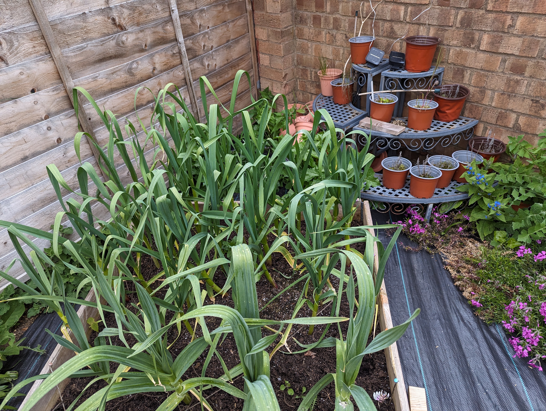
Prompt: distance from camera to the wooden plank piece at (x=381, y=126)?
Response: 181.0 cm

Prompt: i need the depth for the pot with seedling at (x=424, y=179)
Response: 168.4 cm

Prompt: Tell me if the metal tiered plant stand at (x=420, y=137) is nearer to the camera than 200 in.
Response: yes

